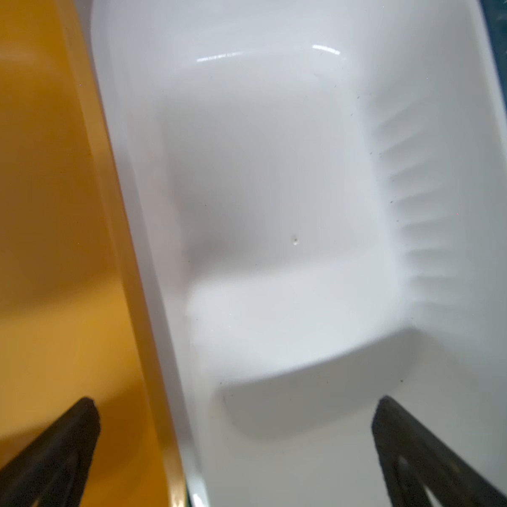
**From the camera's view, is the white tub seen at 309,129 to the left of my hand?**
nope

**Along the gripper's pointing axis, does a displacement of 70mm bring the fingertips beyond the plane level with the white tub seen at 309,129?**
nope

